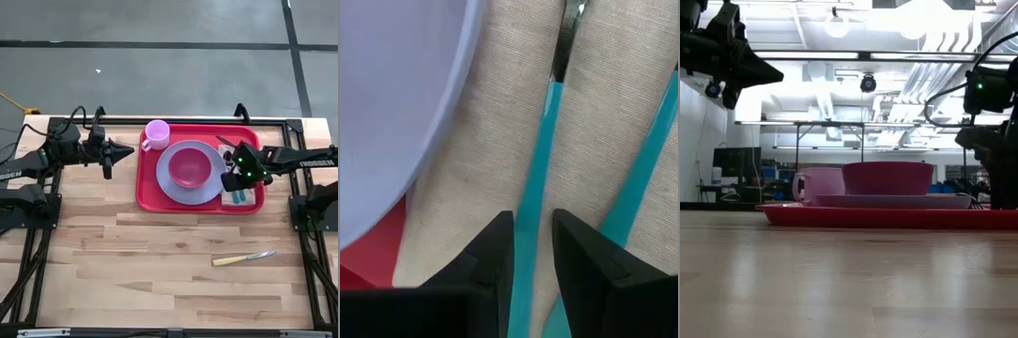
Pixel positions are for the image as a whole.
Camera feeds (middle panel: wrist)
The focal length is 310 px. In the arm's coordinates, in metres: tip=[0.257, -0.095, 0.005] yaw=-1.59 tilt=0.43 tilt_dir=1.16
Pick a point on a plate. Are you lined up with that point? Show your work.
Plate: at (405, 141)
Where the gripper would land: (535, 218)
Offset right in the image ~ -0.058 m
Offset up in the image ~ 0.026 m
Image right, in the arm's axes = (cos(yaw), sin(yaw)) = (cos(-1.59), sin(-1.59)) = (-0.019, -1.000)
Image up, in the arm's axes = (-sin(yaw), cos(yaw)) = (1.000, -0.019)
Move = offset right * image right + offset up * image up = -0.058 * (-0.019, -1.000) + 0.026 * (1.000, -0.019) = (0.027, 0.058) m
Goal = tip + move = (0.257, -0.095) + (0.027, 0.058) = (0.284, -0.037) m
Distance to move = sqrt(0.027**2 + 0.058**2) = 0.064 m
Lined up (within 0.02 m)? 0.064 >= 0.02, so no
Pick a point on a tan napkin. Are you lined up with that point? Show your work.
Tan napkin: at (609, 122)
Where the gripper would land: (535, 218)
Offset right in the image ~ 0.022 m
Offset up in the image ~ 0.035 m
Image right, in the arm's axes = (cos(yaw), sin(yaw)) = (cos(-1.59), sin(-1.59)) = (-0.019, -1.000)
Image up, in the arm's axes = (-sin(yaw), cos(yaw)) = (1.000, -0.019)
Move = offset right * image right + offset up * image up = 0.022 * (-0.019, -1.000) + 0.035 * (1.000, -0.019) = (0.035, -0.023) m
Goal = tip + move = (0.257, -0.095) + (0.035, -0.023) = (0.292, -0.118) m
Distance to move = sqrt(0.035**2 + (-0.023)**2) = 0.042 m
Lined up (within 0.02 m)? 0.042 >= 0.02, so no
